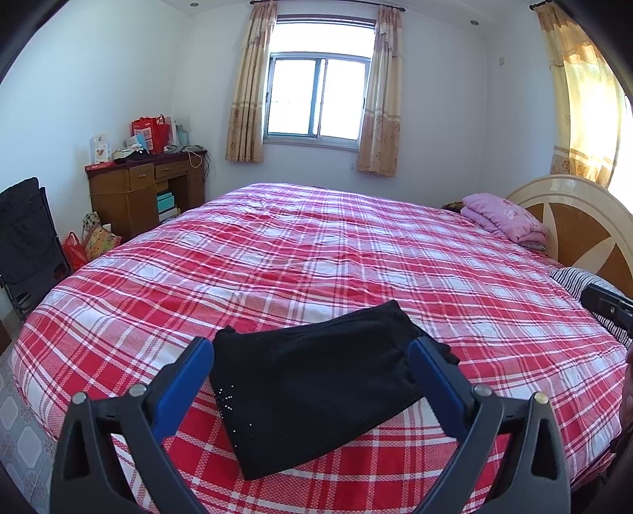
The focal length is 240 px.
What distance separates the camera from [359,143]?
6.620 ft

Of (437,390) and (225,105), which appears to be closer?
(437,390)

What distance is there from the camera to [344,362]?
271 mm

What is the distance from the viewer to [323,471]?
17.2 centimetres

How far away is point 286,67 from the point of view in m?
1.847

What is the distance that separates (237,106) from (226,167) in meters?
0.675

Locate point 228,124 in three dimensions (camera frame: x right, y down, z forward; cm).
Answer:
(-84.9, -151.7, 210.0)

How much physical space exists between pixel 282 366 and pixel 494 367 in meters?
0.331

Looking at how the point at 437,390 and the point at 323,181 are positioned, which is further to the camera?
the point at 323,181

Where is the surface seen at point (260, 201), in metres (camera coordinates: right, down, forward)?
(-0.213, -0.293, 1.006)

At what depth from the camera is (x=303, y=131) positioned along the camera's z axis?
216.7 cm

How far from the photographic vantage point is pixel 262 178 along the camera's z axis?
2.338 m

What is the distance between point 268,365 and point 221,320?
0.424ft

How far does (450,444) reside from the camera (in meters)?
0.190

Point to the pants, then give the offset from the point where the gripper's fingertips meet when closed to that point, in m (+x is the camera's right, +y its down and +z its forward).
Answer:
(317,380), offset (0.009, 0.088, 0.118)

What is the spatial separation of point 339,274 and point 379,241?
264mm

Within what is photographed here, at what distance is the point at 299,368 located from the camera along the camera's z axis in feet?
0.826

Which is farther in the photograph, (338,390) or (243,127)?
(243,127)
